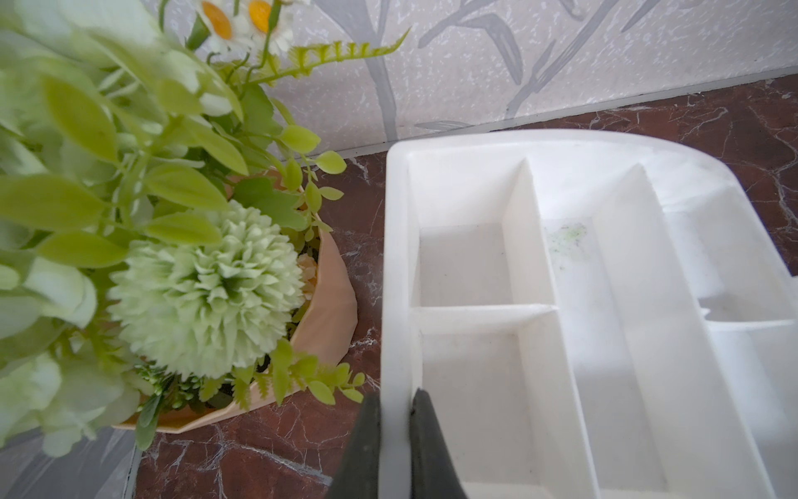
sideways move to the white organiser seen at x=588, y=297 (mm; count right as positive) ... 102
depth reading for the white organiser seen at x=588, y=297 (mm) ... 149
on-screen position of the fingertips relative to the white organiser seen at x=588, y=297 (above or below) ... below
